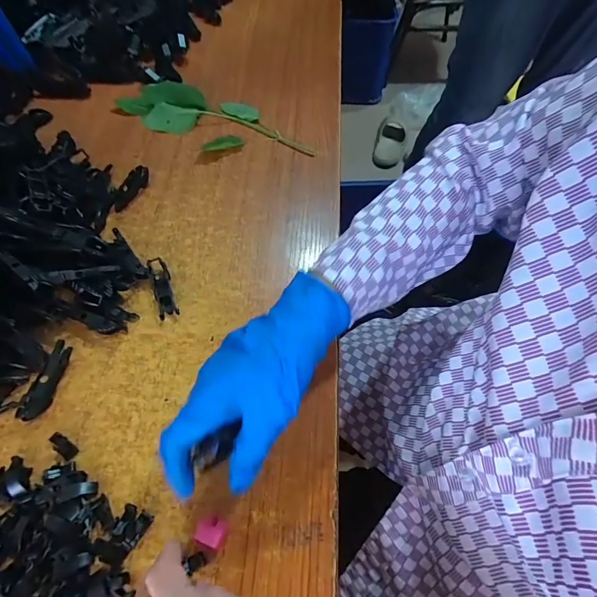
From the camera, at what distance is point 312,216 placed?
1.493 feet

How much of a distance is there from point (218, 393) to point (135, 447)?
13.5 cm

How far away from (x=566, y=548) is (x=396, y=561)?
218 mm

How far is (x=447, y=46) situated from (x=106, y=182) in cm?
164.5

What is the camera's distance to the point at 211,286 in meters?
0.405

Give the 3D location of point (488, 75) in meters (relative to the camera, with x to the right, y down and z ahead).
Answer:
(0.361, -0.424, 0.698)

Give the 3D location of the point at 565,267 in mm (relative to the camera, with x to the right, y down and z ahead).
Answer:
(153, -18, 211)

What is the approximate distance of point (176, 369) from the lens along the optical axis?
35.8cm

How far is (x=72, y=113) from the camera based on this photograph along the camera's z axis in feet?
1.802

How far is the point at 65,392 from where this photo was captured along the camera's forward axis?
0.347 m

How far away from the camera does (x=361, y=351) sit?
0.458 meters

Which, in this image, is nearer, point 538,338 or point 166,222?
point 538,338

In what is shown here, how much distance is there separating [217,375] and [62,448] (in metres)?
0.178

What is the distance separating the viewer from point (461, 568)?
0.302 meters

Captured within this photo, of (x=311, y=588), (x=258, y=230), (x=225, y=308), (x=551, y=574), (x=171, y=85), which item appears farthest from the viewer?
(x=171, y=85)

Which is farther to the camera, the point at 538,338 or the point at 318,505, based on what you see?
the point at 318,505

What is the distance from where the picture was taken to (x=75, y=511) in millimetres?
291

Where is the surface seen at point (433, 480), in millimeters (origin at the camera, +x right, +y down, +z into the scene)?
(107, 144, 292)

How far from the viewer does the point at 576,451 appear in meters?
0.179

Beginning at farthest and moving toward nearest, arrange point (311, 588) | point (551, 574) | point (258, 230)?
point (258, 230), point (311, 588), point (551, 574)

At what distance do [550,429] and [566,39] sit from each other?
2.662 ft

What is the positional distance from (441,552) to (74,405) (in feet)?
1.145
